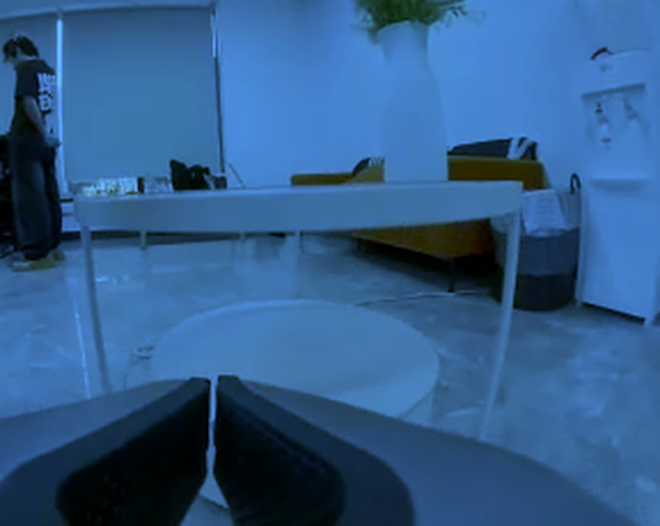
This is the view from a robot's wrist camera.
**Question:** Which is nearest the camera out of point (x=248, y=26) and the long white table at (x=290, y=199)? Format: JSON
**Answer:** {"estimate": "long white table at (x=290, y=199)"}

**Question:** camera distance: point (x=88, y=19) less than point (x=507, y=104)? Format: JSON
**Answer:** {"estimate": false}

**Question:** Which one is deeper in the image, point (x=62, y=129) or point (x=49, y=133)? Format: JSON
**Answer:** {"estimate": "point (x=62, y=129)"}

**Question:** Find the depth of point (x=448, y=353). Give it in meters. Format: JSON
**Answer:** {"estimate_m": 1.0}

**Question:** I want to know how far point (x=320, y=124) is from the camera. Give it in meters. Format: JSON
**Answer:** {"estimate_m": 3.5}

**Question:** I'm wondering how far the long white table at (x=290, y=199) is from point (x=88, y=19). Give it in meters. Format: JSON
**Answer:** {"estimate_m": 4.0}

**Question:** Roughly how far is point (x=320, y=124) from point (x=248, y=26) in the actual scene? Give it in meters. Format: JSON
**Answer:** {"estimate_m": 1.3}

